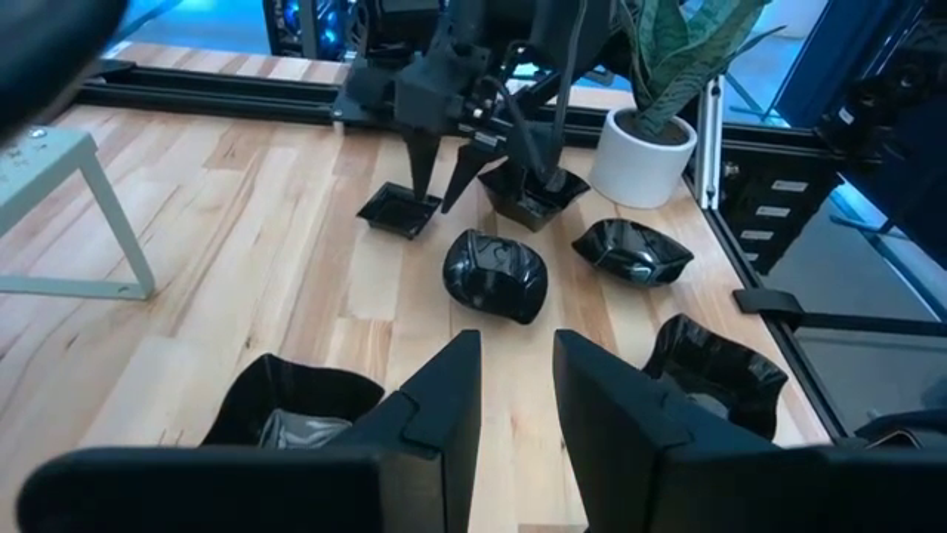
What about the glossy black wavy-edged mini plate seen at <626, 249>, within 20 centimetres of the jaw tips? (yes/no)
no
